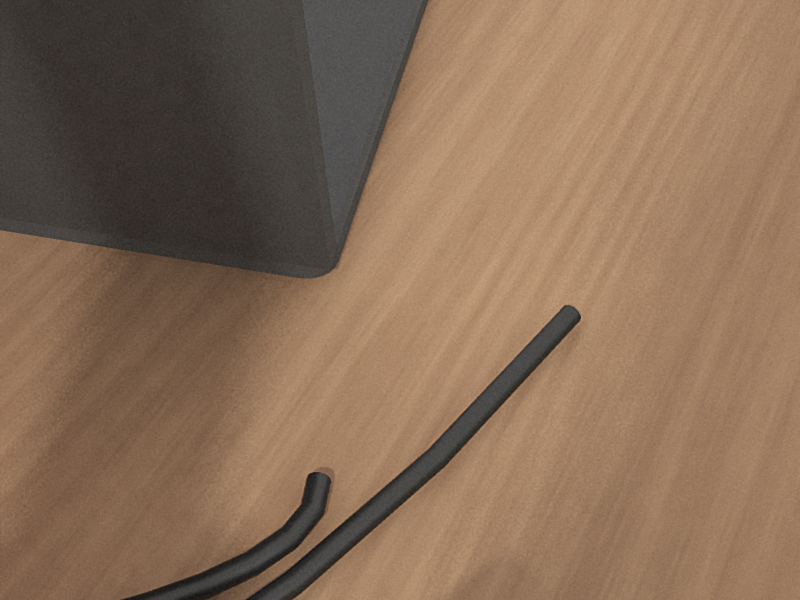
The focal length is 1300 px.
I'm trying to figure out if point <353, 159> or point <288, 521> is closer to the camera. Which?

point <288, 521>

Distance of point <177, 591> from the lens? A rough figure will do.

30 cm

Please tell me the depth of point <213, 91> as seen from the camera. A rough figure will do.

31 cm

